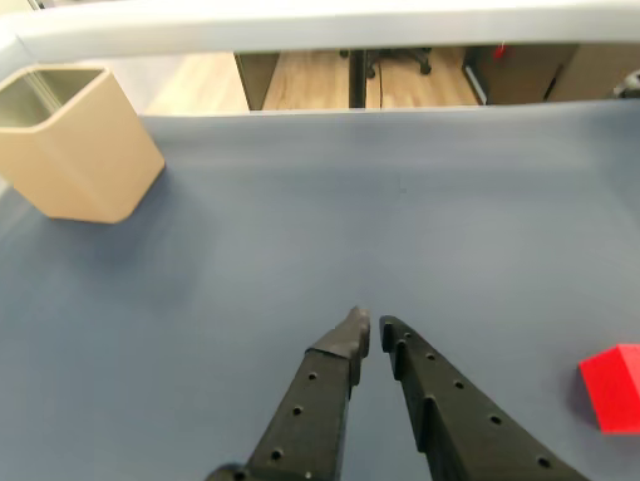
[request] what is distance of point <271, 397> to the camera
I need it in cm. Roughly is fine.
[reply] about 20 centimetres
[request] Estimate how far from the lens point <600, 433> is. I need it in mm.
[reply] about 173 millimetres
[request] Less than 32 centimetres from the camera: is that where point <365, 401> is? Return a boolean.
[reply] true
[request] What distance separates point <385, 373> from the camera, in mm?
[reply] about 195 millimetres
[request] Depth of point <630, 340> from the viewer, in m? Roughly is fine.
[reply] about 0.20 metres
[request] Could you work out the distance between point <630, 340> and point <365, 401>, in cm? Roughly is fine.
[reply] about 18 centimetres
